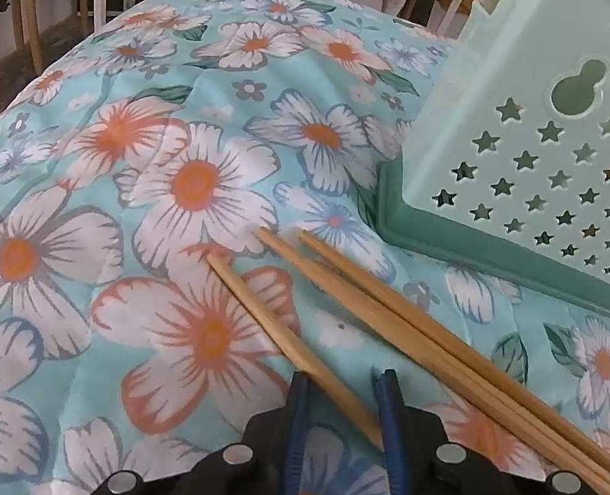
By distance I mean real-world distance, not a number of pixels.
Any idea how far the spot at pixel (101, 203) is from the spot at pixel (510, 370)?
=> about 0.176 metres
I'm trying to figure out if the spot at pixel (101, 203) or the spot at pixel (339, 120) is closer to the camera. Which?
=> the spot at pixel (101, 203)
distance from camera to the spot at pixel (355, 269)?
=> about 0.140 metres
